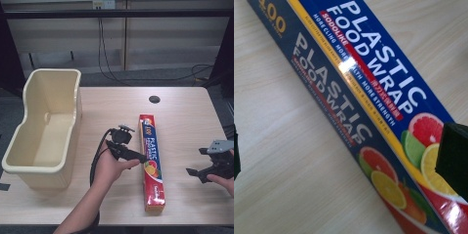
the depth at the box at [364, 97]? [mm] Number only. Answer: 128
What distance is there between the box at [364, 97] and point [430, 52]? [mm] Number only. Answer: 146
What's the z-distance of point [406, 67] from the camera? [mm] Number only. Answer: 148
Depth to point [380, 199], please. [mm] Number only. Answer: 169
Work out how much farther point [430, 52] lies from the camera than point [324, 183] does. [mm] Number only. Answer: 85
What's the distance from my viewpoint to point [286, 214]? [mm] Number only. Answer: 138
